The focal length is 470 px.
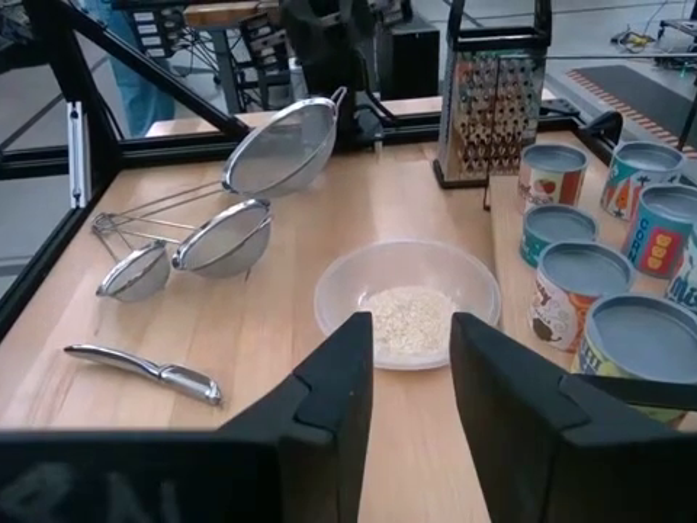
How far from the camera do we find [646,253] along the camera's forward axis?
0.39m

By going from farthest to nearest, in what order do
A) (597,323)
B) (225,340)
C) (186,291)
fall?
(186,291) → (225,340) → (597,323)

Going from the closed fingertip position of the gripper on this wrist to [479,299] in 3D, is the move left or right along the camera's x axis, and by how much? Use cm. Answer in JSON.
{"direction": "right", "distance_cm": 10.0}

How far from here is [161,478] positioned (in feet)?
0.11

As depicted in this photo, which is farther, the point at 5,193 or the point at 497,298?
the point at 5,193

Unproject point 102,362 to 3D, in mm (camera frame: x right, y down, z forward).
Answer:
(-213, 88, 419)

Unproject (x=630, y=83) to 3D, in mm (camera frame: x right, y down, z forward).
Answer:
(2099, -1322, 3382)

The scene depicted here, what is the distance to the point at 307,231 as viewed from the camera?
563mm

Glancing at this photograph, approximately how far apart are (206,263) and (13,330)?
0.657 ft

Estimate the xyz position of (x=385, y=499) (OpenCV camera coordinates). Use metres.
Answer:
(0.025, 0.158, 0.312)

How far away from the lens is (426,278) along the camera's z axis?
45.7 cm

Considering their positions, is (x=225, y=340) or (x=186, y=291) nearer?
(x=225, y=340)

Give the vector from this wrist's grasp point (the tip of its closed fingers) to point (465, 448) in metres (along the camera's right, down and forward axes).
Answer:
(0.068, 0.115, 0.226)

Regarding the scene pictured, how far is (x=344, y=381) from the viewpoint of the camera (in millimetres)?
72

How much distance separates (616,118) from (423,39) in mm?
1971

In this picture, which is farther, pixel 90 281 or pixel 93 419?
pixel 90 281

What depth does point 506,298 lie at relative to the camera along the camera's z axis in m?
0.39

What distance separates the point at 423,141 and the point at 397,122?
5.6 centimetres

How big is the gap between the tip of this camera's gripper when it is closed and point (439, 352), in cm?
29.4

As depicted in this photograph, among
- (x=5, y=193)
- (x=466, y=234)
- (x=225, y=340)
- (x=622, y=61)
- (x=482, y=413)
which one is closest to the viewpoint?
(x=482, y=413)

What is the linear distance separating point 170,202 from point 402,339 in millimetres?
396

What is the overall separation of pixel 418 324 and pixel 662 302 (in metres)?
0.20

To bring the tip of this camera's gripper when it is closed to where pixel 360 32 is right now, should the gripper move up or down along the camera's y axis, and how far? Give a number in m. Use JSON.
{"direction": "up", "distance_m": 0.263}

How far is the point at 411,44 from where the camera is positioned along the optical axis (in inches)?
95.02

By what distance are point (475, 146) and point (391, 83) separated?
198.3 centimetres

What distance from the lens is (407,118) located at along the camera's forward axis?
767 millimetres

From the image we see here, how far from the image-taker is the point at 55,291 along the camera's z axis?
512 millimetres
